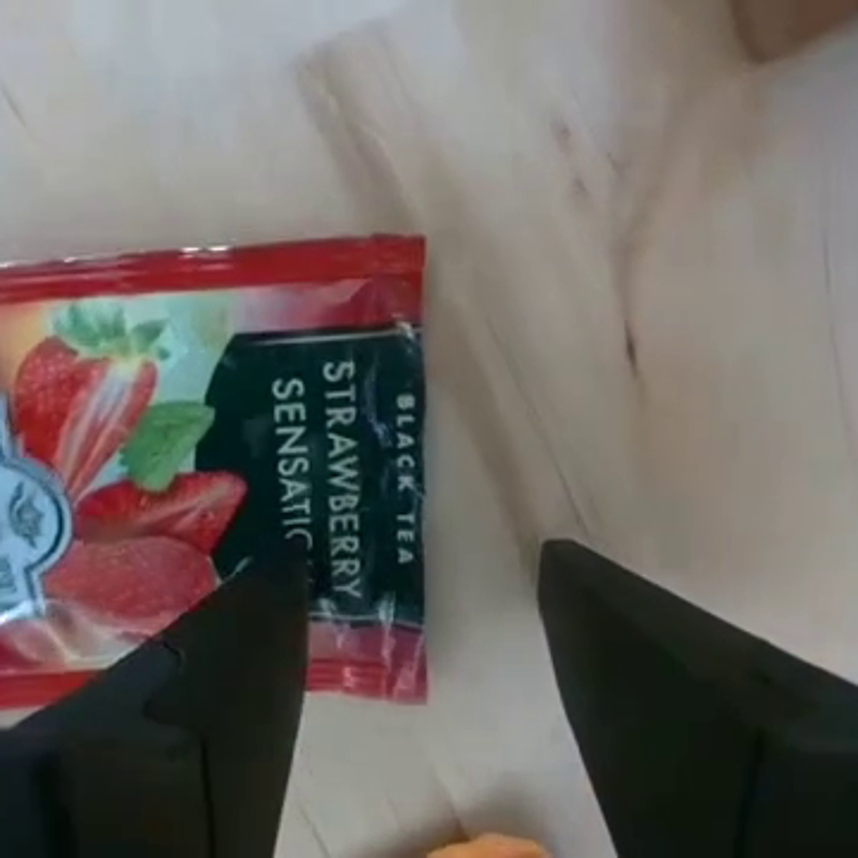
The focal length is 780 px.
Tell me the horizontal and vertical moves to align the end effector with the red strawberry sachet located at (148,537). Left by 39mm, up by 4mm
